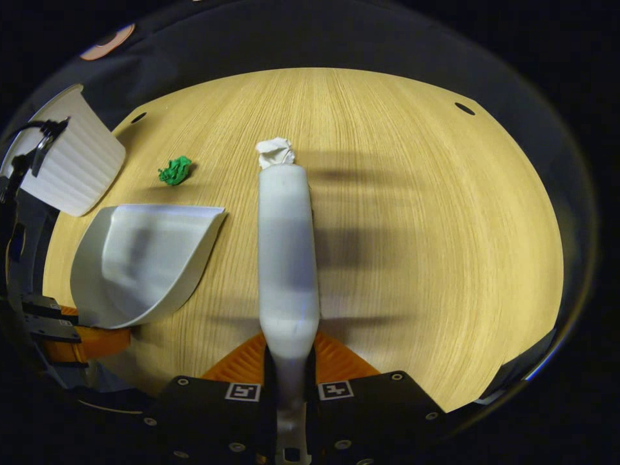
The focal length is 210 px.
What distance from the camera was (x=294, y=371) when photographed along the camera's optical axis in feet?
0.307

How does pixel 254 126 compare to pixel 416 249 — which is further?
pixel 254 126

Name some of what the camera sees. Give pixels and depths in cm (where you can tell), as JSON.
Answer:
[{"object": "light white paper ball", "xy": [274, 150], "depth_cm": 19.2}, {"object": "ribbed white bin", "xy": [75, 165]}, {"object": "broom", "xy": [287, 258], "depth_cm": 11.1}]

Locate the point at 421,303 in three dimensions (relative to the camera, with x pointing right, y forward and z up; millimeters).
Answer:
(103, 157, -71)

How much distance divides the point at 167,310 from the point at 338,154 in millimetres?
254

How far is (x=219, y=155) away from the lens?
0.750 feet

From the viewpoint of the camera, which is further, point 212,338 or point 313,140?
point 313,140

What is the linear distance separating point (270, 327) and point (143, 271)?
177 mm

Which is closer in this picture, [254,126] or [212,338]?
[212,338]

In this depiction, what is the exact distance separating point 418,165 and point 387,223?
0.107 meters

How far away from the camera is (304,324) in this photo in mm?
98

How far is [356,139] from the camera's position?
23.4 centimetres

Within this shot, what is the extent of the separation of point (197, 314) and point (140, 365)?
12.4cm

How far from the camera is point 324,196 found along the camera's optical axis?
200mm

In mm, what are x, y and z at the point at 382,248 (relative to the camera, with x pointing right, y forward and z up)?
(66, 178, -16)

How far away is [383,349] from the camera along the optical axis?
14.3 centimetres

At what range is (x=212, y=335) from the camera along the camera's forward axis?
14.7 cm

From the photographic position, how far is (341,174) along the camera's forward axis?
8.32 inches
